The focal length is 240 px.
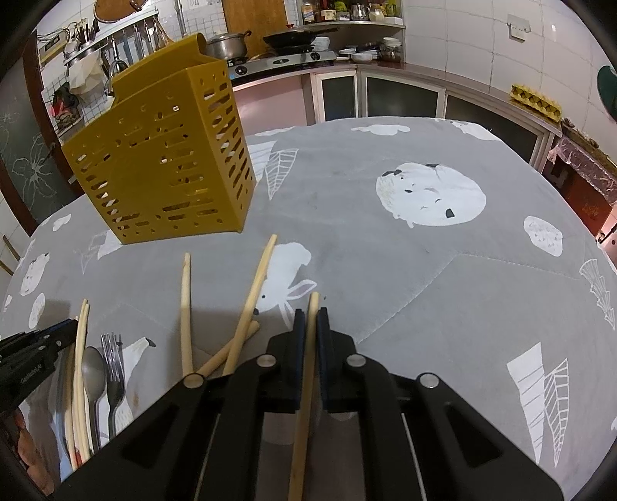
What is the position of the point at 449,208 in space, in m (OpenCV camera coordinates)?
(0.118, -0.038, 0.174)

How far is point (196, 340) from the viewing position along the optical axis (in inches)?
4.97

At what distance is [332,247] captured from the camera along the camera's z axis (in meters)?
0.16

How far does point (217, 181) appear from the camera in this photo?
15.2 cm

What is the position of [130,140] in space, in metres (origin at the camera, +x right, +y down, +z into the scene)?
(-0.125, -0.079, 0.117)

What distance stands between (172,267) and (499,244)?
0.26 m

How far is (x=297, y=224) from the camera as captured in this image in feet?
0.59

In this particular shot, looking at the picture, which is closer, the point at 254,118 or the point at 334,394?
the point at 334,394

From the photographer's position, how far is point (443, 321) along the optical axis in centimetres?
11.7

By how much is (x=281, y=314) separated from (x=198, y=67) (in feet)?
0.53

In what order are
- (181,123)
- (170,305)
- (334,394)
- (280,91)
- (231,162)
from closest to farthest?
(334,394) < (181,123) < (170,305) < (231,162) < (280,91)

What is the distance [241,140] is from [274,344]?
0.574 feet

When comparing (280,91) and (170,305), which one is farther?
(280,91)

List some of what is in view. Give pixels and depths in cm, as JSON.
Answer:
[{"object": "stove", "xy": [293, 58], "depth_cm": 88.7}]

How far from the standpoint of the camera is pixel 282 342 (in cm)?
9.2

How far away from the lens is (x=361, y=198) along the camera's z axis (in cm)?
18.9

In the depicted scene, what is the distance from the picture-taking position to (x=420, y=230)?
0.16 m

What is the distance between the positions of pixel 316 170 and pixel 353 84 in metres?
1.27
